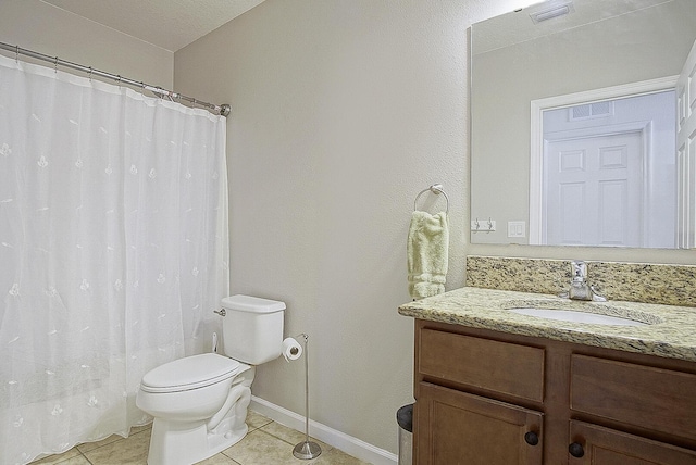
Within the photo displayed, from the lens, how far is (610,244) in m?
1.36

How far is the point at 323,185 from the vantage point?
2.13 m

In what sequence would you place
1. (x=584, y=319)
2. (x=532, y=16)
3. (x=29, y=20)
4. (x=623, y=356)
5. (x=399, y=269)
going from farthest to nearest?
(x=29, y=20)
(x=399, y=269)
(x=532, y=16)
(x=584, y=319)
(x=623, y=356)

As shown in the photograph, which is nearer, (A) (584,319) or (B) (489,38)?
(A) (584,319)

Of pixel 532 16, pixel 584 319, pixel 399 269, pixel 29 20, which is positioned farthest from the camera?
pixel 29 20

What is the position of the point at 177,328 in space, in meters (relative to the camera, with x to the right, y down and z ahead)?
(-1.00, 0.57, 2.34)

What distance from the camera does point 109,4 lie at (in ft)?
7.93

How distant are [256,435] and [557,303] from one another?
1744 mm

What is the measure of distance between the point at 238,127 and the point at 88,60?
108 centimetres

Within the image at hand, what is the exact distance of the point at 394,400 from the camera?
6.09 ft

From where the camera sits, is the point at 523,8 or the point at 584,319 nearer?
the point at 584,319

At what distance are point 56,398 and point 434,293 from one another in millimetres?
1855

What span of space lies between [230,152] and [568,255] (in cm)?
208

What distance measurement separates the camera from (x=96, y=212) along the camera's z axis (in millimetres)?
2035

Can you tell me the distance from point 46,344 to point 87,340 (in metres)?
0.17

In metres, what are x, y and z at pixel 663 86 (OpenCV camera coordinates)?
(1.01, -0.47, 1.27)

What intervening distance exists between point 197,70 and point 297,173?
130 centimetres

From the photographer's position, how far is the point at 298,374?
2268 millimetres

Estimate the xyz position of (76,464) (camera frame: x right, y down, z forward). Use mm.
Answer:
(-1302, 1114, 1910)

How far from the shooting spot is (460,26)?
1654 millimetres

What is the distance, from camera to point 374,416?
1.94 meters

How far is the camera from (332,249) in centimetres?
210
